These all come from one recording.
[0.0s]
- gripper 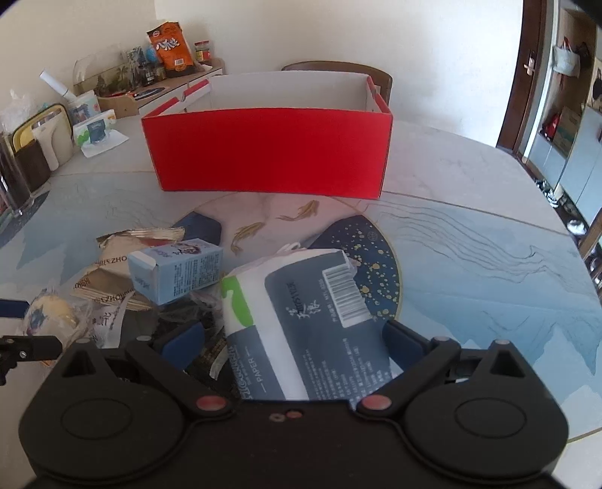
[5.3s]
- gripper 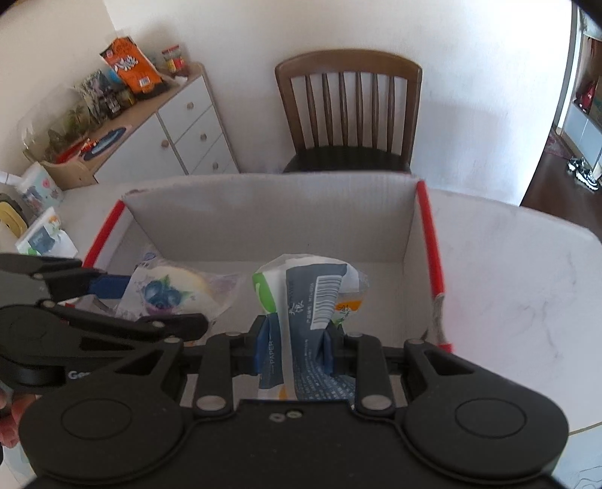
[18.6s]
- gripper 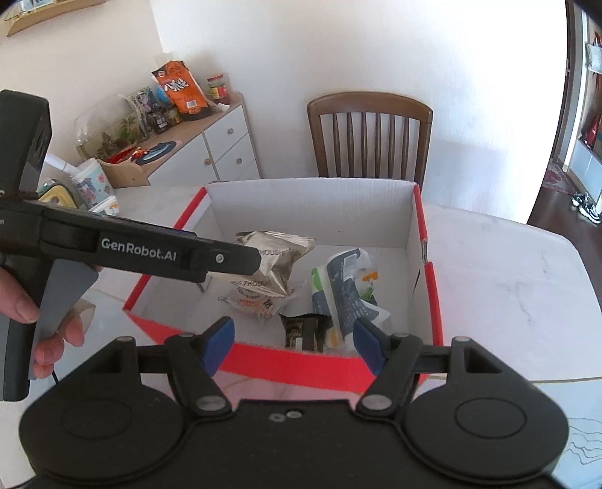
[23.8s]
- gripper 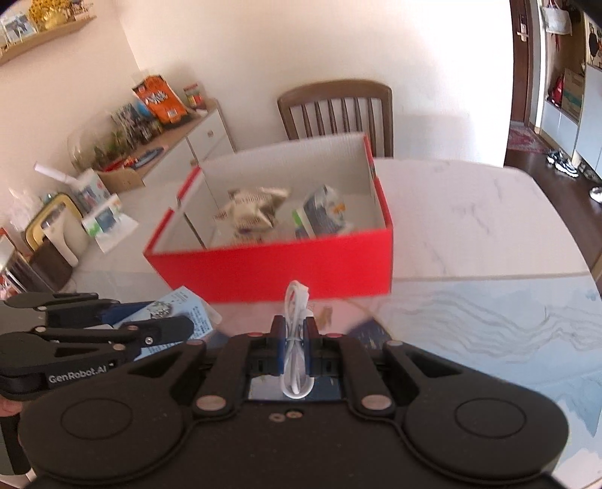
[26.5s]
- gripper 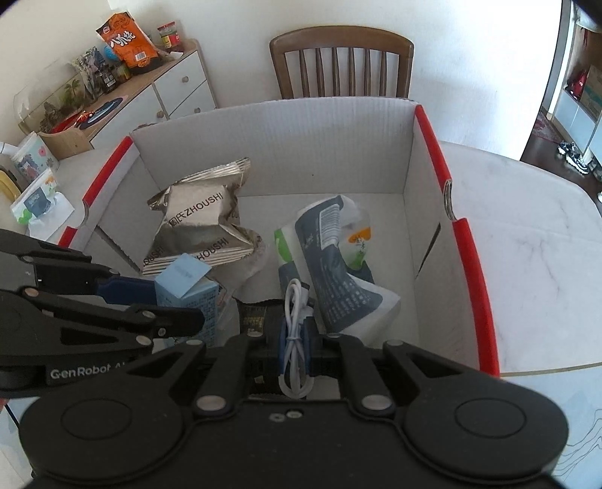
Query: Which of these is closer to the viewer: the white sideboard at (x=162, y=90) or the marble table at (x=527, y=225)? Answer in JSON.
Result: {"value": "marble table"}
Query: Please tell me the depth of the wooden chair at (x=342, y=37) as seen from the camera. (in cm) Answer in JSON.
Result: {"value_cm": 66.9}
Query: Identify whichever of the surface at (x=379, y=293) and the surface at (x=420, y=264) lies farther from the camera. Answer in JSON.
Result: {"value": "surface at (x=420, y=264)"}
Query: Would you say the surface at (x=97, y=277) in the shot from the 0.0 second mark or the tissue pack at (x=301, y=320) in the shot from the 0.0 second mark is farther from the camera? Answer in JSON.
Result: {"value": "surface at (x=97, y=277) in the shot from the 0.0 second mark"}
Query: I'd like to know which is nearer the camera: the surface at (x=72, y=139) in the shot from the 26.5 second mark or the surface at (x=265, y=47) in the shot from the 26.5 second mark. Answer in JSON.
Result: {"value": "surface at (x=72, y=139) in the shot from the 26.5 second mark"}
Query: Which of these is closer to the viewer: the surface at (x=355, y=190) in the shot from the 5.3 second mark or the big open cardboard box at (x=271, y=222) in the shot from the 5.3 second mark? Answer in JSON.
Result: {"value": "surface at (x=355, y=190) in the shot from the 5.3 second mark"}
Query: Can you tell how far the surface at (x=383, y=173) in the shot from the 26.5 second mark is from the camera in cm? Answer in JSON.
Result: {"value_cm": 25.2}
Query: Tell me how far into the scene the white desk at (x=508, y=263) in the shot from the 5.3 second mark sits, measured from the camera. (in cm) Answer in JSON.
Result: {"value_cm": 24.3}
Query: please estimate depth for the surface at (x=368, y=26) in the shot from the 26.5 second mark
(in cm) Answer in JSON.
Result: {"value_cm": 63.8}
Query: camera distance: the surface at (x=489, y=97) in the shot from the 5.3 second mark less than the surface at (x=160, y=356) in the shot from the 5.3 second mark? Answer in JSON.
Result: {"value": false}
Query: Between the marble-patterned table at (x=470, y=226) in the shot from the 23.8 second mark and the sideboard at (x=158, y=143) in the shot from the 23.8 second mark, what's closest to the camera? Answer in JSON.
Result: {"value": "marble-patterned table"}
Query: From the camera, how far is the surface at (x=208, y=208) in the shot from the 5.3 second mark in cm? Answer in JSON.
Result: {"value_cm": 24.2}
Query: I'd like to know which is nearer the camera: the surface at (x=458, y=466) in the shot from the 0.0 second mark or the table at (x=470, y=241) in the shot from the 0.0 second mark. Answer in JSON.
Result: {"value": "surface at (x=458, y=466) in the shot from the 0.0 second mark"}
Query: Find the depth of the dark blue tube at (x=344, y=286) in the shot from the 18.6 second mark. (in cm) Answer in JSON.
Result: {"value_cm": 26.4}
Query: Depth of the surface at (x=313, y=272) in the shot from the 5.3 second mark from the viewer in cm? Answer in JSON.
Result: {"value_cm": 14.2}
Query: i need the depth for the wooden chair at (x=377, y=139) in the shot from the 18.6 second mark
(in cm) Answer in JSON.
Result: {"value_cm": 96.6}
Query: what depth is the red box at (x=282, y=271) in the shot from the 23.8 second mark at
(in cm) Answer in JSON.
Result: {"value_cm": 29.3}
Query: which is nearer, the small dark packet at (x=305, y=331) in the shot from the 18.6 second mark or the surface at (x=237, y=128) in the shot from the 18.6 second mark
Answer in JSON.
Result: {"value": "small dark packet at (x=305, y=331) in the shot from the 18.6 second mark"}
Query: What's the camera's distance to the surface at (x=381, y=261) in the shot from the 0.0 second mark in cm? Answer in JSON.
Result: {"value_cm": 25.2}
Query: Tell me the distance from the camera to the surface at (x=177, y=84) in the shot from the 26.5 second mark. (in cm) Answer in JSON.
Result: {"value_cm": 73.1}
